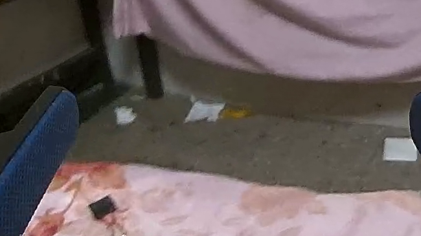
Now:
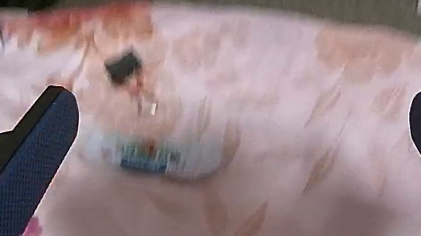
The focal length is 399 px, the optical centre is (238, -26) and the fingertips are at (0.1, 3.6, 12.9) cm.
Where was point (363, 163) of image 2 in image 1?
out of view
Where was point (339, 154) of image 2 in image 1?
out of view
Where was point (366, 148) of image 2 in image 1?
out of view
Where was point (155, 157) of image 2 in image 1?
out of view
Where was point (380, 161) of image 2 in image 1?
out of view
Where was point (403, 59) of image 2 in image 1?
[303, 209]
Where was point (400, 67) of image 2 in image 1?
[300, 214]
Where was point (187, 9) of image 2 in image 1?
[152, 172]
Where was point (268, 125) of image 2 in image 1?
out of view
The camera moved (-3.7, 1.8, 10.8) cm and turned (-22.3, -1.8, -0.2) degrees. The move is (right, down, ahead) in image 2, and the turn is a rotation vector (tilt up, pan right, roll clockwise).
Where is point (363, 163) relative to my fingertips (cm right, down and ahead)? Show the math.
Same point in image 1: out of view, so can't triangulate
Depth ≈ 18.2 cm
Right of the camera ≈ 6.4 cm
Down from the camera ≈ 9.7 cm
From the fingertips = (right, down, depth) − fingertips = (6.4, 9.7, 18.2) − (0.1, 3.6, 12.9) = (6.3, 6.1, 5.3) cm
If I closed now, would that point be between the fingertips? no
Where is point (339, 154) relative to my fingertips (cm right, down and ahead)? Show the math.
Same point in image 1: out of view, so can't triangulate
Depth ≈ 19.0 cm
Right of the camera ≈ 5.3 cm
Down from the camera ≈ 9.5 cm
From the fingertips = (right, down, depth) − fingertips = (5.3, 9.5, 19.0) − (0.1, 3.6, 12.9) = (5.2, 5.9, 6.1) cm
If I closed now, would that point be between the fingertips? no
